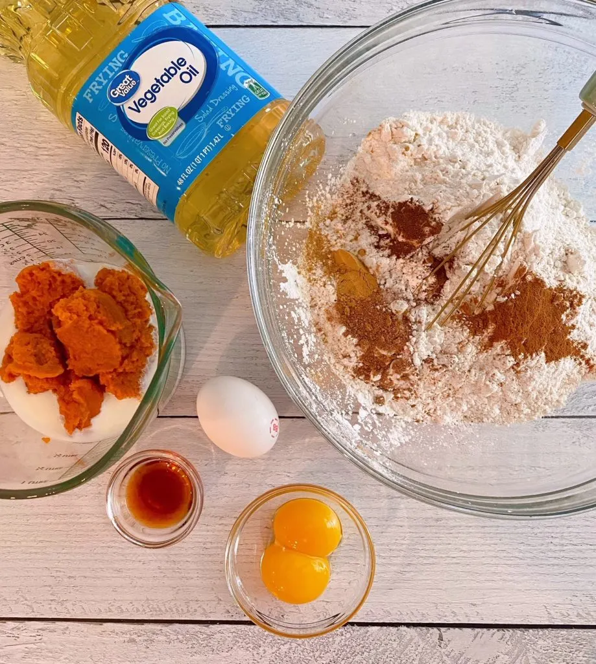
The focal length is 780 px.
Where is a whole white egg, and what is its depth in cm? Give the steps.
Position in the image: (237, 416)
Opposite edges: (204, 384), (270, 448)
Size in the image = √((270 - 204)² + (448 - 384)²) = 92 px
Actual size ≈ 5.3 cm
Distance = focal length × actual size / size in the image = 780 × 5.3 / 92 = 44.9 cm
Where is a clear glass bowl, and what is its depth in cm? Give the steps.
Position in the image: (341, 561)
Opposite edges: (227, 543), (369, 590)
Size in the image = √((369 - 227)² + (590 - 543)²) = 150 px
Actual size ≈ 9.2 cm
Distance = focal length × actual size / size in the image = 780 × 9.2 / 150 = 47.8 cm
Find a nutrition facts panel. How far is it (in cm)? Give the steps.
Position in the image: (117, 159)
Opposite edges: (76, 119), (157, 198)
Size in the image = √((157 - 76)² + (198 - 119)²) = 113 px
Actual size ≈ 6.4 cm
Distance = focal length × actual size / size in the image = 780 × 6.4 / 113 = 44.2 cm
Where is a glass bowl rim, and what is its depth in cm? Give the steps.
Position in the image: (264, 502)
Opposite edges: (226, 543), (375, 559)
Size in the image = √((375 - 226)² + (559 - 543)²) = 150 px
Actual size ≈ 9.1 cm
Distance = focal length × actual size / size in the image = 780 × 9.1 / 150 = 47.3 cm
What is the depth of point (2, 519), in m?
0.488
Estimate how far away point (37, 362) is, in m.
0.417
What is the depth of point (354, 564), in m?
0.482
